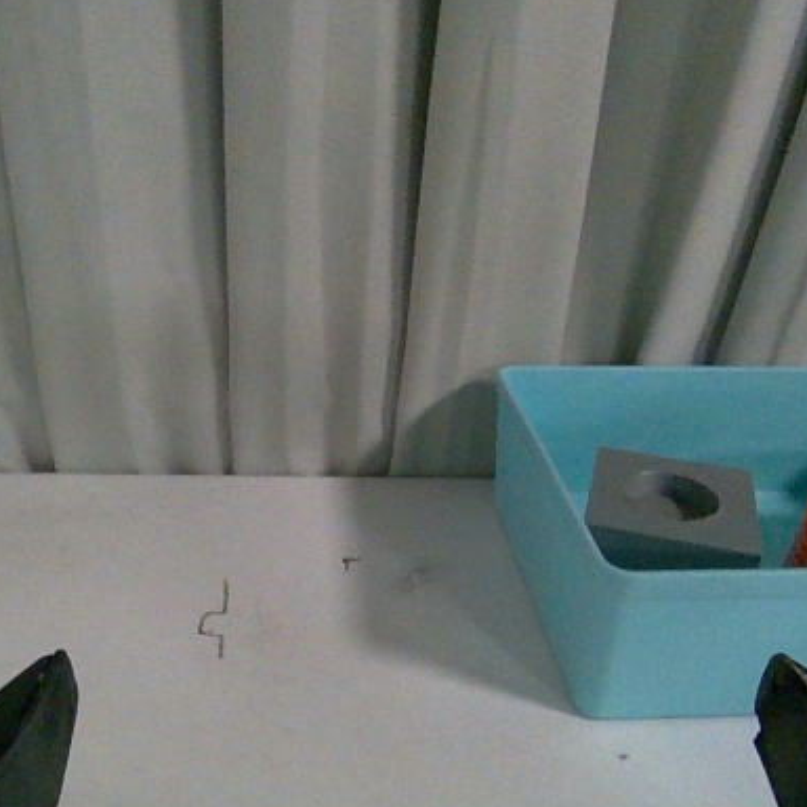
Question: how far sideways is the blue box at [745, 625] from the tool tip
(in centimeters)
Answer: 19.1 cm to the right.

Question: Along the line the hand is pointing, how far ahead of the fingertips does the blue box at [745, 625] lie (centimeters)?
Answer: 23.1 cm.

